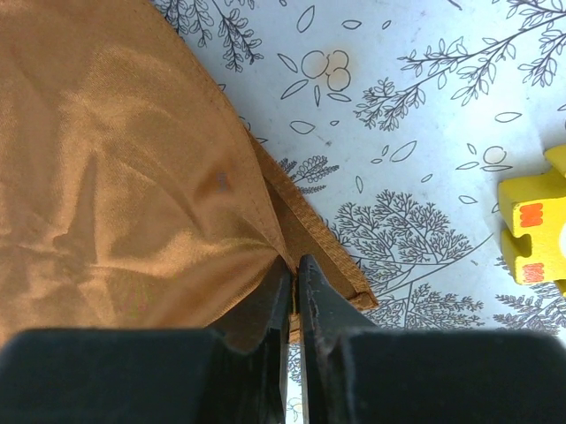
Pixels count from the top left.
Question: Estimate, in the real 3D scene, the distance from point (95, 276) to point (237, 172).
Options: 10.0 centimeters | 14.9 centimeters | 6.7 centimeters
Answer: 10.0 centimeters

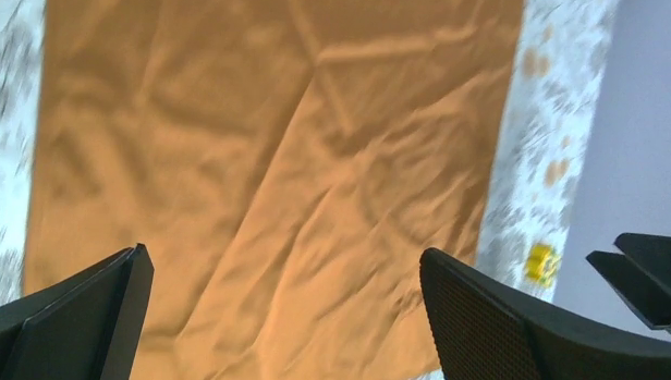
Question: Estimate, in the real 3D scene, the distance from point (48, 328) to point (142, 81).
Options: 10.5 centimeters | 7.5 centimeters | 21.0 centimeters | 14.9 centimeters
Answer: 21.0 centimeters

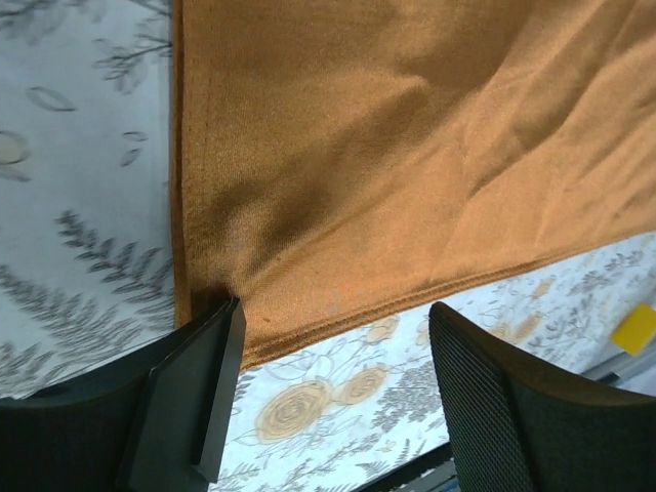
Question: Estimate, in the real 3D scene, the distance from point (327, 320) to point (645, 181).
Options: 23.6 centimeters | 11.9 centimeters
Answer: 23.6 centimeters

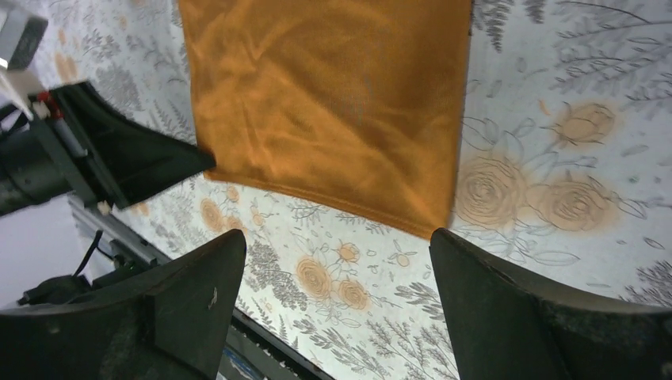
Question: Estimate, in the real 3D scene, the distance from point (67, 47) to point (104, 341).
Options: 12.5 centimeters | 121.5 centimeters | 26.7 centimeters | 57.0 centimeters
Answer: 57.0 centimeters

